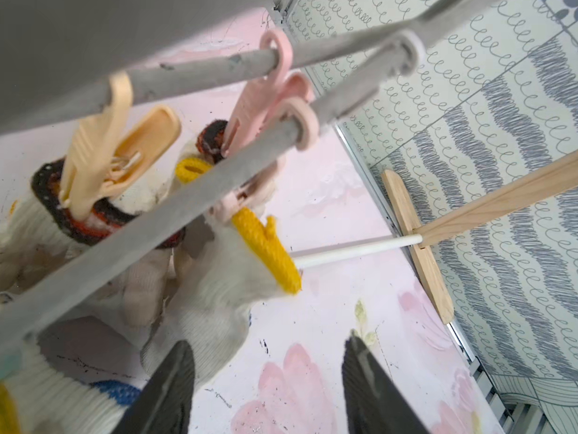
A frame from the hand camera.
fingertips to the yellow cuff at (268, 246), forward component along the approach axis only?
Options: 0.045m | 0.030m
0.045m
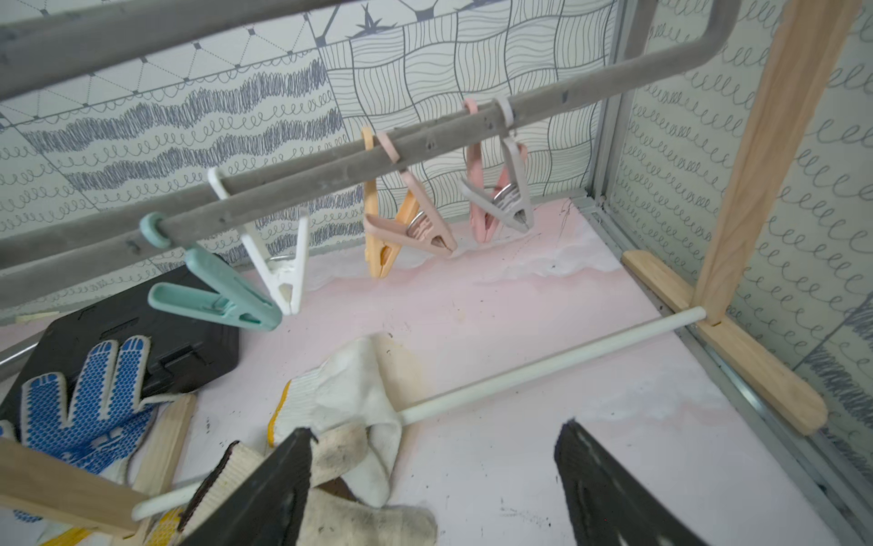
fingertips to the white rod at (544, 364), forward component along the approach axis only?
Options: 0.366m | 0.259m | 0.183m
0.183m
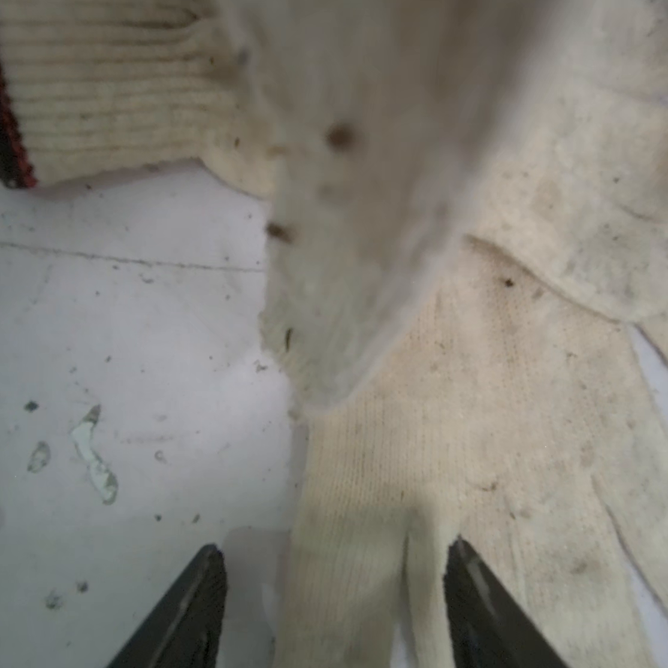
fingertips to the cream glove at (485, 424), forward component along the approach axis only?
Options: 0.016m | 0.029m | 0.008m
0.029m
